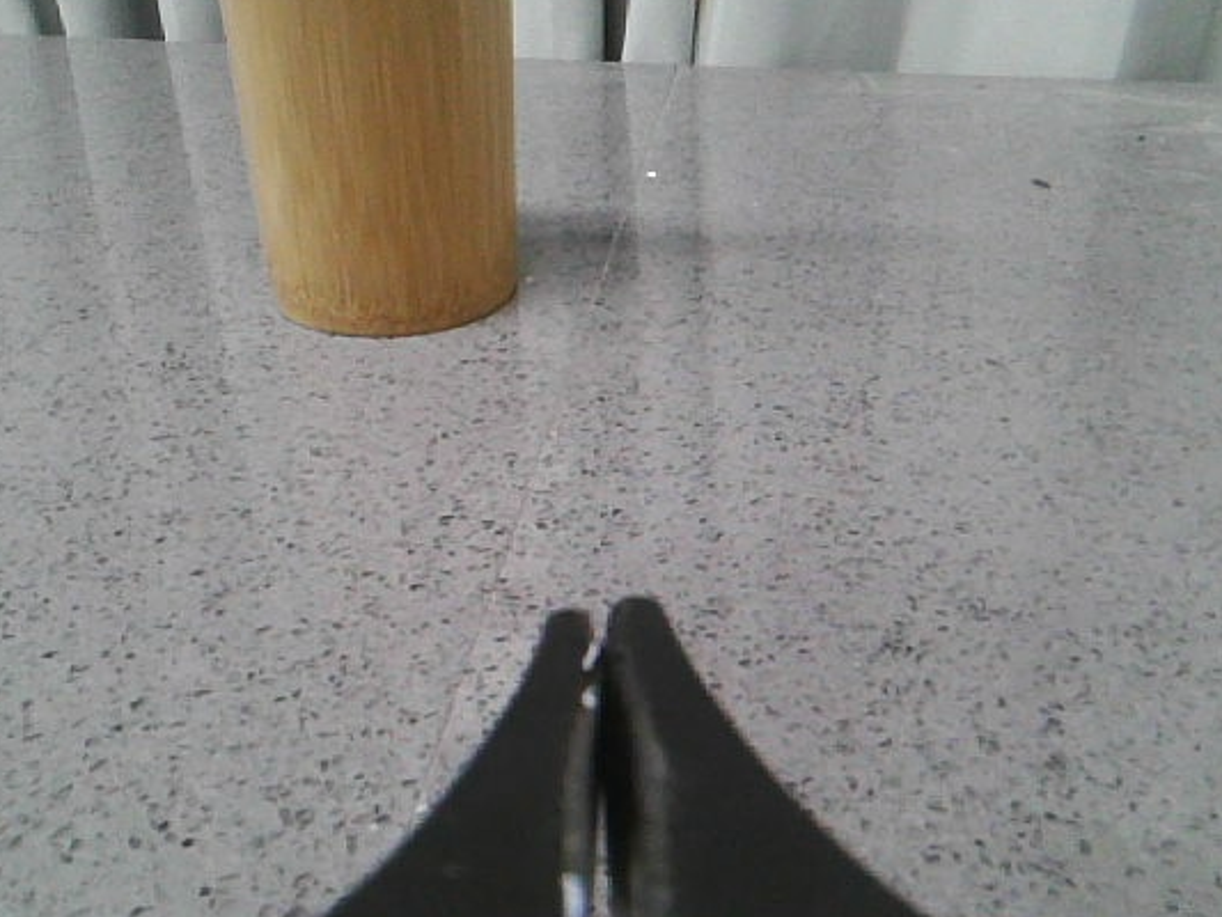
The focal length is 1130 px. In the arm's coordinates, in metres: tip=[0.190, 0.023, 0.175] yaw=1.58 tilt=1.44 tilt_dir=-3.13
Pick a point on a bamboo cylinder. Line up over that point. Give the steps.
Bamboo cylinder: pixel (365, 88)
Going straight down, the gripper lands: below the picture
Error right in the picture ~ -0.064 m
Error up in the picture ~ 0.215 m
Picture right, in the arm's axes = (cos(yaw), sin(yaw)) = (cos(1.58), sin(1.58)) = (-0.009, 1.000)
Picture up, in the arm's axes = (-sin(yaw), cos(yaw)) = (-1.000, -0.009)
Move = error right * picture right + error up * picture up = -0.064 * (-0.009, 1.000) + 0.215 * (-1.000, -0.009) = (-0.214, -0.066) m
Goal = tip + move = (0.190, 0.023) + (-0.214, -0.066) = (-0.024, -0.043) m
Length of the move = sqrt((-0.214)**2 + (-0.066)**2) = 0.224 m
Lined up to begin with (within 0.02 m)? 0.224 >= 0.02, so no
